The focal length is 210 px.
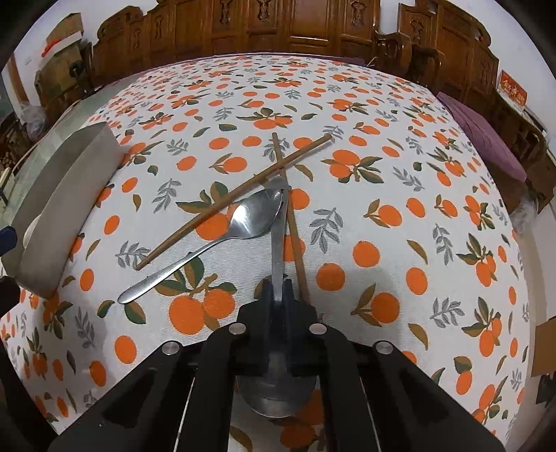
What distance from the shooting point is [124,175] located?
19.0 cm

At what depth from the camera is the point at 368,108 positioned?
0.254 m

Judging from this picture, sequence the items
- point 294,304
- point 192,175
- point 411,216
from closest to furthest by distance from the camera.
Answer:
point 294,304
point 411,216
point 192,175

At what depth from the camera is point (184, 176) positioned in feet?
0.598

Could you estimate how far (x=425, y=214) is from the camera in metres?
0.159

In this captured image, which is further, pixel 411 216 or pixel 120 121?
pixel 120 121

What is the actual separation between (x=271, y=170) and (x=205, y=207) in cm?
6.5

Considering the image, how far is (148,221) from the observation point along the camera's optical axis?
0.158 metres

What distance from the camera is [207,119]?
0.235 metres

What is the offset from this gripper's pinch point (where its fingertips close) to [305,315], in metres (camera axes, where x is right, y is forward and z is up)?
(0.012, -0.037, 0.000)

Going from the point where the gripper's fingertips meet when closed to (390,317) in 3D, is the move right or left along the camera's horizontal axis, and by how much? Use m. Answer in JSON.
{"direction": "right", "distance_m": 0.073}

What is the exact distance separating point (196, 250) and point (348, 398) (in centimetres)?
13.1

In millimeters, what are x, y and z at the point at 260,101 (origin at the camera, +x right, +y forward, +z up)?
(-23, 255, 185)

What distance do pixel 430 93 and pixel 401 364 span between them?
620 mm

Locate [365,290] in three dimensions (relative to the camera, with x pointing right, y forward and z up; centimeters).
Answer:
(5.8, 12.9, -3.7)

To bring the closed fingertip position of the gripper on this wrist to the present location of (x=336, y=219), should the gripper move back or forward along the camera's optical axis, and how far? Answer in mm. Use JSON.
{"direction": "forward", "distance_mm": 26}

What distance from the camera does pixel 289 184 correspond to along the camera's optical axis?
174 millimetres

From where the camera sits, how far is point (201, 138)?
0.697 ft

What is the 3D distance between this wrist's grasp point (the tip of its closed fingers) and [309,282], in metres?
0.021

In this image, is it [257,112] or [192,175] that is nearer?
[192,175]

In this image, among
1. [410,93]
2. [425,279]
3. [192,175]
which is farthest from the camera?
[410,93]

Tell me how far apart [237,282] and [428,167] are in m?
0.233

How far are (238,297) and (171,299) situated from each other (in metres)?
0.047

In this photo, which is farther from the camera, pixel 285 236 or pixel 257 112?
pixel 257 112

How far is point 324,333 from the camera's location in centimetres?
7.6

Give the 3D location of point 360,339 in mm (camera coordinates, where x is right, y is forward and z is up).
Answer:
(51, 113, -64)

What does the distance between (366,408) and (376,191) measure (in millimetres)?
168
